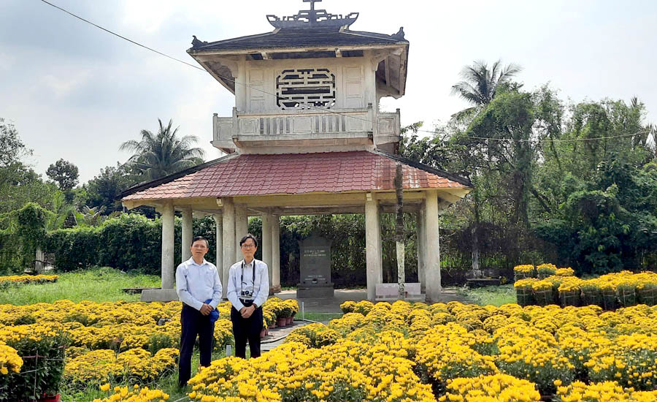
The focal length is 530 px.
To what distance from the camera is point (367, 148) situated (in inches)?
549

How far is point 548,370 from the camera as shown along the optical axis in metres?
4.91

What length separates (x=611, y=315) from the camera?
25.9 ft

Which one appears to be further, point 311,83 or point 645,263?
point 645,263

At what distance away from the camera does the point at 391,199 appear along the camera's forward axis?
1357 cm

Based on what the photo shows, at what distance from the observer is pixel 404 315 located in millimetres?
8508

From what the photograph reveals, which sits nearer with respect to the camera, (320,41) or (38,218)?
(320,41)

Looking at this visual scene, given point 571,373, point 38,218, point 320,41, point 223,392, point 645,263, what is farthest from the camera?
point 38,218

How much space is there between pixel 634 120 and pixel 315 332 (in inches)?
773

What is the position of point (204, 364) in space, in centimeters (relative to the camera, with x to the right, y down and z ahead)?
(-135, 176, 570)

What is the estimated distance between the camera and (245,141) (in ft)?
44.6

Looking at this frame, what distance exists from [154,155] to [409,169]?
29.3 metres

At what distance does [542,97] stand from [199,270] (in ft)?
63.4

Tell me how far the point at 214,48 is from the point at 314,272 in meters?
7.34

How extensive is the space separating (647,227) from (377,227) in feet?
35.8

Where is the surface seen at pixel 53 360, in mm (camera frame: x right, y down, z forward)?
(-2544, 1477, 4883)

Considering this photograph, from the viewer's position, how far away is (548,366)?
4.90m

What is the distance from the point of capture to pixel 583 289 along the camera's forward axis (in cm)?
1038

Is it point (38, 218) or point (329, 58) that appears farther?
point (38, 218)

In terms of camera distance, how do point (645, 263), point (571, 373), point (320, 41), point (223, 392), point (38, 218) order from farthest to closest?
point (38, 218) > point (645, 263) > point (320, 41) > point (571, 373) > point (223, 392)

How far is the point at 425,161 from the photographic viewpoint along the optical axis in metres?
21.8

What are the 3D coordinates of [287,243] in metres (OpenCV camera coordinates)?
(-1.69, 1.76, 22.06)

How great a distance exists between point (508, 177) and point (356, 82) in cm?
994
